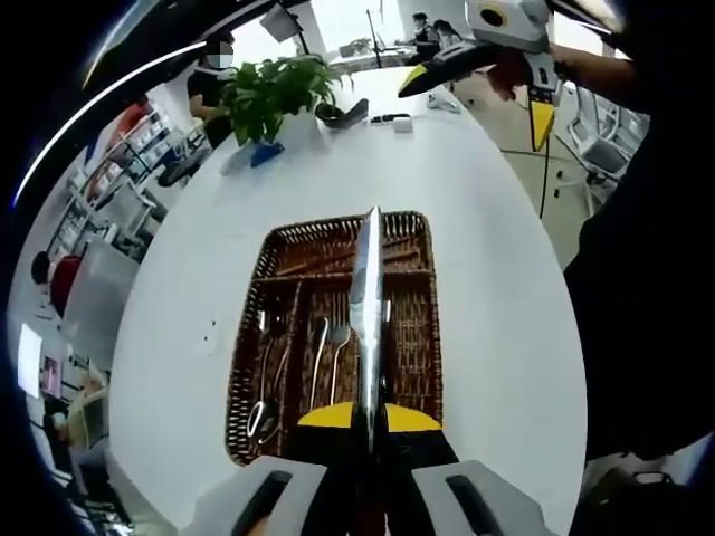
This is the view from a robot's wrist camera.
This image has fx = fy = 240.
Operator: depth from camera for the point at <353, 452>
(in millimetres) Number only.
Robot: 65
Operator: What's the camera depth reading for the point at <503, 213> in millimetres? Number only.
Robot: 344
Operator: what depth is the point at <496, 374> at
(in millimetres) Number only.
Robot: 240
